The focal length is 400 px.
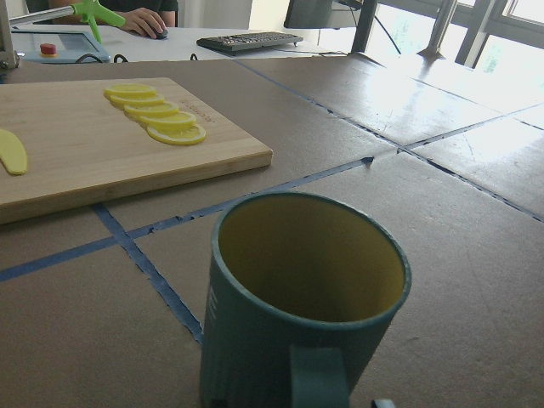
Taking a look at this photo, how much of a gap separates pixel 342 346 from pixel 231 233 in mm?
71

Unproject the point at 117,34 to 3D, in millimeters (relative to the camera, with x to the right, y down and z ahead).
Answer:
(-459, -510, 1170)

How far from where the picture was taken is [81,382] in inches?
7.68

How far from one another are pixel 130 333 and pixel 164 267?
5.7 cm

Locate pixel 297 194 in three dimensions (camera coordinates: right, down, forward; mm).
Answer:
(12, -6, 191)

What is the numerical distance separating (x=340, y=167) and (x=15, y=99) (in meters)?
0.356

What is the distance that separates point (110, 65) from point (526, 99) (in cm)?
94.6

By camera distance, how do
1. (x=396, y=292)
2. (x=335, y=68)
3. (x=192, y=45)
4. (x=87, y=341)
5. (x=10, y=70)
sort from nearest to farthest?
(x=396, y=292)
(x=87, y=341)
(x=10, y=70)
(x=335, y=68)
(x=192, y=45)

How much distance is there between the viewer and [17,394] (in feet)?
0.605

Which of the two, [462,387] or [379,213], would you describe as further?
[379,213]

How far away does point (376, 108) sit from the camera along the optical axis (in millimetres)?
672

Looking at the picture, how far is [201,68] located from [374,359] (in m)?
0.577

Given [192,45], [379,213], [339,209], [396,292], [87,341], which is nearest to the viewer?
[396,292]

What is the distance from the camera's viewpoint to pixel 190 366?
0.213m

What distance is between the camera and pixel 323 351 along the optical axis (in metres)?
0.131

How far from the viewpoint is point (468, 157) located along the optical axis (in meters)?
0.555

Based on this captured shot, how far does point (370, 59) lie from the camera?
1.011 metres

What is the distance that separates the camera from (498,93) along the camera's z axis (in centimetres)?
96.5

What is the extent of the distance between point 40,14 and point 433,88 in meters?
0.903

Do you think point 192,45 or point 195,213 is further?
point 192,45

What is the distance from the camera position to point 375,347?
150 mm

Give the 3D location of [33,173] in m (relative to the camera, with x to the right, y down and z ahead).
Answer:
(-0.186, -0.025, 0.307)

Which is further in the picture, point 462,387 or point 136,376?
point 462,387
